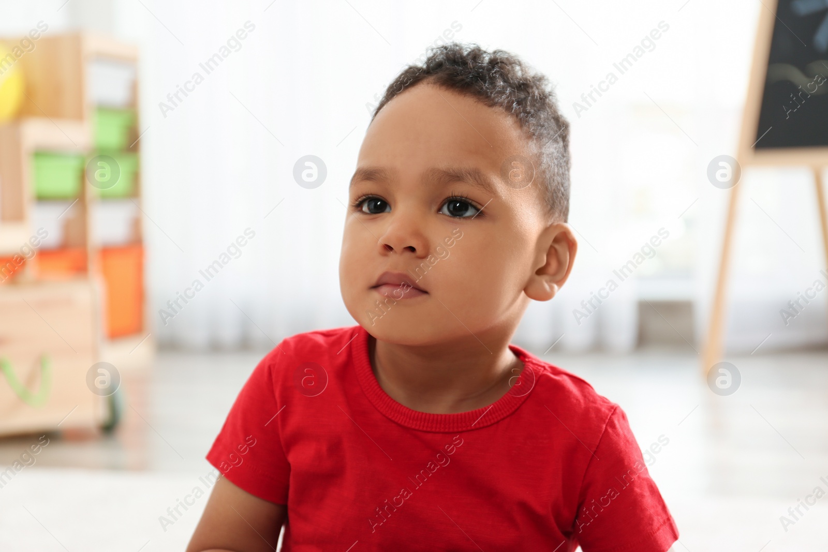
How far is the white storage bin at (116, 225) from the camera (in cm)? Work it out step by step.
Endpoints: (116, 198), (116, 244)
Real size ≈ 16.5 cm
Size in the image = 244 - 198 = 46 px
Focal length ≈ 760 px
Depth = focal length × real size / size in the image = 760 × 16.5 / 46 = 272.6 cm
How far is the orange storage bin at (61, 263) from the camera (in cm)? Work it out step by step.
Endpoints: (37, 265), (86, 260)
Real size ≈ 15.5 cm
Size in the image = √((86 - 37)² + (265 - 260)²) = 49 px
Depth = focal length × real size / size in the image = 760 × 15.5 / 49 = 240.4 cm
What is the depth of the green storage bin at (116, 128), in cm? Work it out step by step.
Endpoints: (113, 108), (113, 151)
Real size ≈ 15.2 cm
Size in the image = 151 - 108 = 43 px
Depth = focal length × real size / size in the image = 760 × 15.2 / 43 = 268.7 cm
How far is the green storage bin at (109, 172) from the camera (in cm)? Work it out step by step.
Endpoints: (87, 169), (137, 169)
Real size ≈ 18.1 cm
Size in the image = 137 - 87 = 50 px
Depth = focal length × real size / size in the image = 760 × 18.1 / 50 = 275.1 cm
